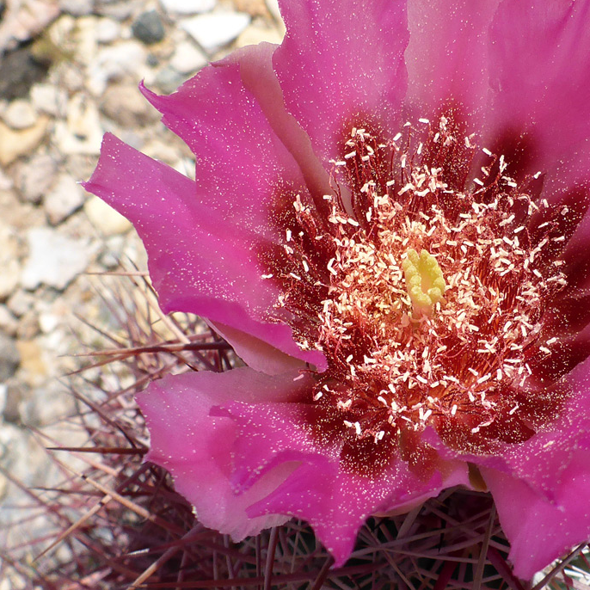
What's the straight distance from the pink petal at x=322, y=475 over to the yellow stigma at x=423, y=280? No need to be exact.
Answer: 4 cm
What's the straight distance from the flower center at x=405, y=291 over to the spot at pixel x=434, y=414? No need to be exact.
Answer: 2 cm
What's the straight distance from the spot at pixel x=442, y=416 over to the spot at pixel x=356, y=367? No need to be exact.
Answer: 1 cm
